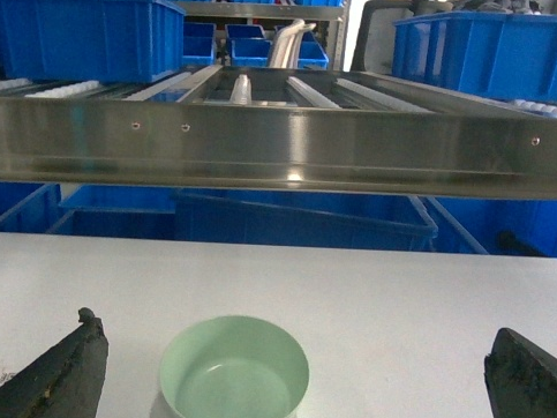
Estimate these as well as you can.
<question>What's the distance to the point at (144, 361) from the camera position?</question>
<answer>Around 410 millimeters.</answer>
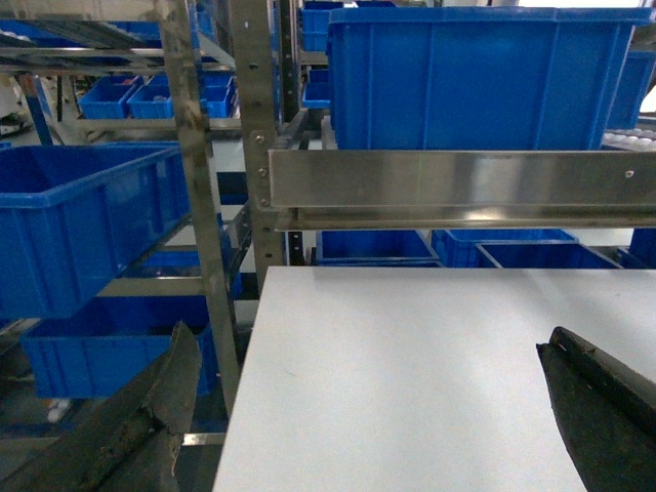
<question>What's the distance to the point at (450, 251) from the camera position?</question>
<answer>Around 1407 millimeters.</answer>
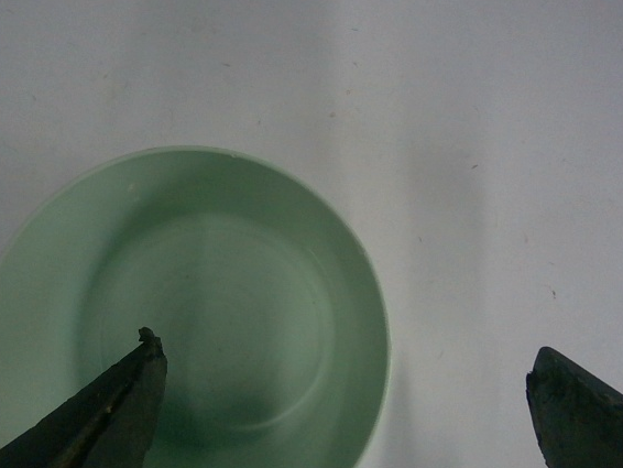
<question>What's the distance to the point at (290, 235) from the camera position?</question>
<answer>Around 163 millimeters.</answer>
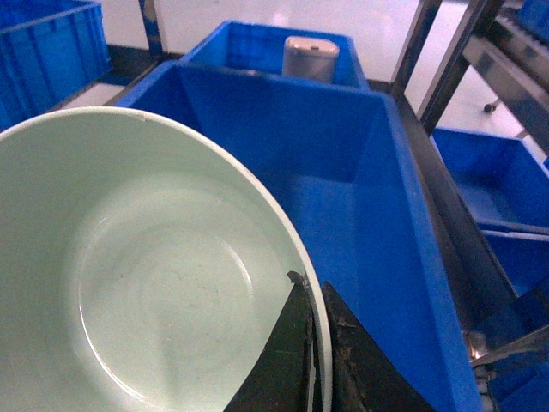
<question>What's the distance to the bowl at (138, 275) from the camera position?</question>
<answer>Around 125 millimeters.</answer>
